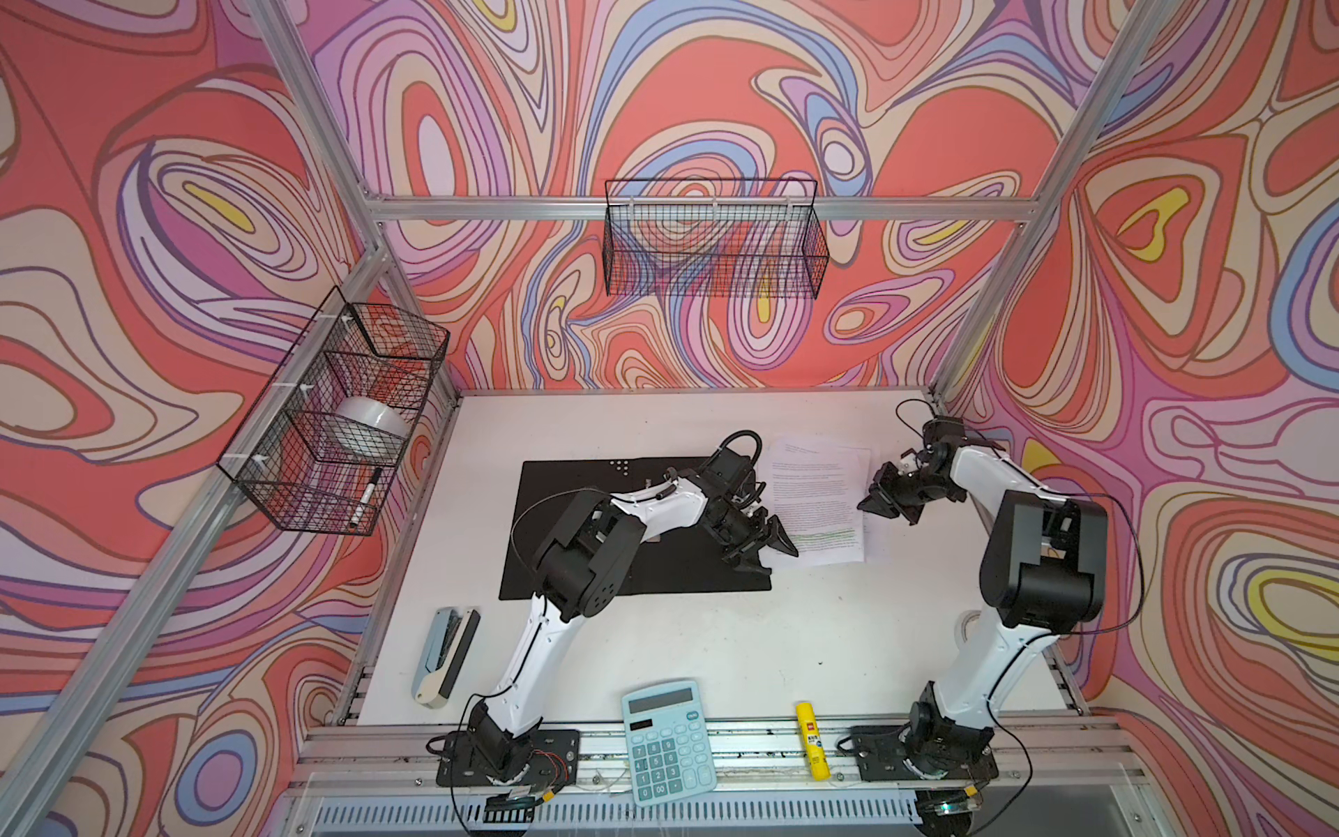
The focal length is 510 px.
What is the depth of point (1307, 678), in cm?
54.4
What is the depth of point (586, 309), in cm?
110.7
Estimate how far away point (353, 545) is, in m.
0.896
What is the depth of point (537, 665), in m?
0.606
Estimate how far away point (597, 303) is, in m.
1.105
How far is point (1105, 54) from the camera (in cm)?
76.7
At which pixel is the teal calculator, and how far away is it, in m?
(667, 731), 0.750 m
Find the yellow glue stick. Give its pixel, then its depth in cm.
(821, 768), 72.1 cm
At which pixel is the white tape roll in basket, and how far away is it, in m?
(365, 415), 0.751 m
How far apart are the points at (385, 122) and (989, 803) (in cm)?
135.8
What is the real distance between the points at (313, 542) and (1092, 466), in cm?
123.6
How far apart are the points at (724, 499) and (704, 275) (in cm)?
50.5
